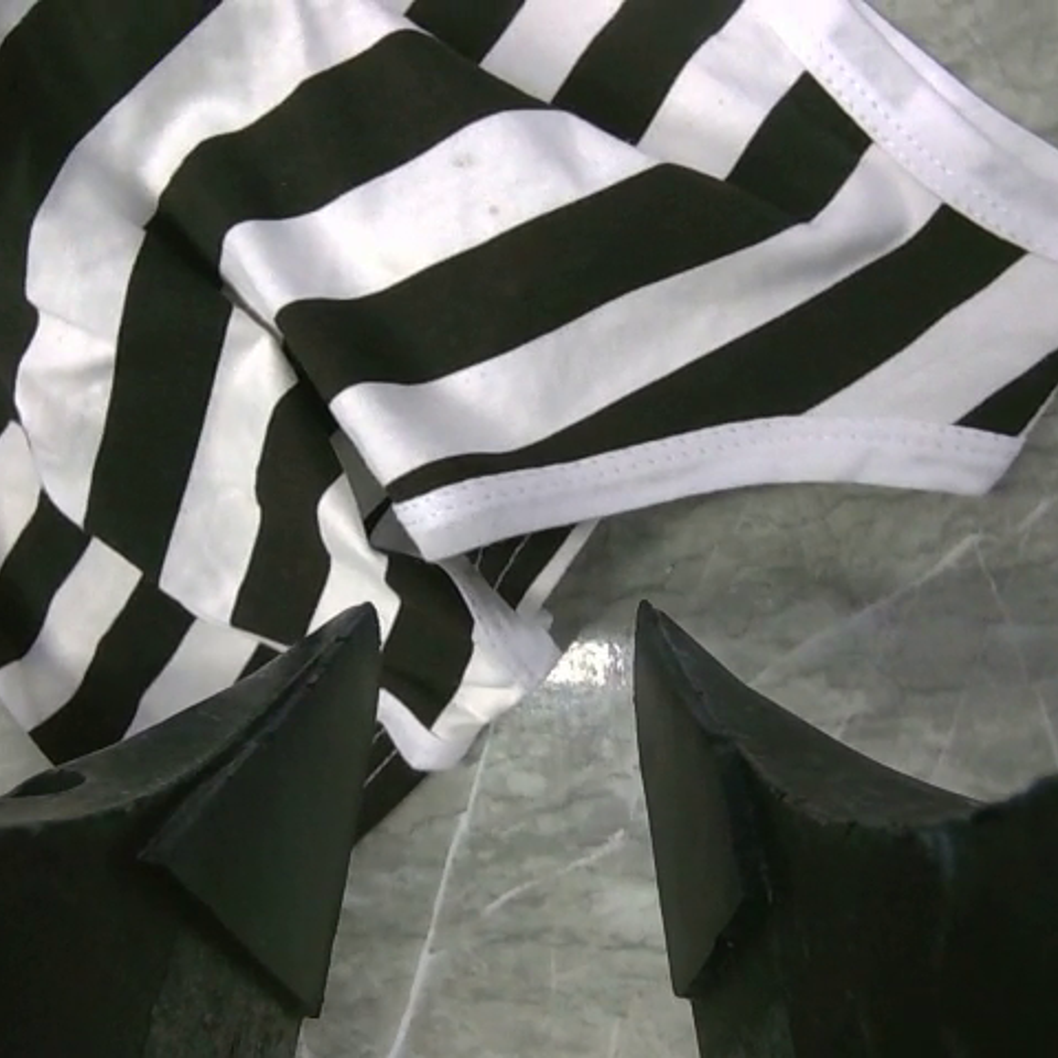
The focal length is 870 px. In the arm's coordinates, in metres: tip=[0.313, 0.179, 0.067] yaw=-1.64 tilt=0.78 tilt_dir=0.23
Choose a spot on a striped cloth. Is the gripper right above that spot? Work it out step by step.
Striped cloth: at (239, 320)
Going straight down, the gripper lands at: (582, 571)
Error right in the image ≈ -0.065 m
Error up in the image ≈ 0.057 m
Image right, in the arm's axes = (cos(yaw), sin(yaw)) = (cos(-1.64), sin(-1.64)) = (-0.069, -0.998)
Image up, in the arm's axes = (-sin(yaw), cos(yaw)) = (0.998, -0.069)
Move = error right × image right + error up × image up = -0.065 × (-0.069, -0.998) + 0.057 × (0.998, -0.069) = (0.061, 0.061) m
Target = tip + move = (0.313, 0.179) + (0.061, 0.061) = (0.374, 0.240) m
Distance to move = √(0.061² + 0.061²) = 0.086 m
Lined up (within 0.02 m)? 0.086 ≥ 0.02, so no
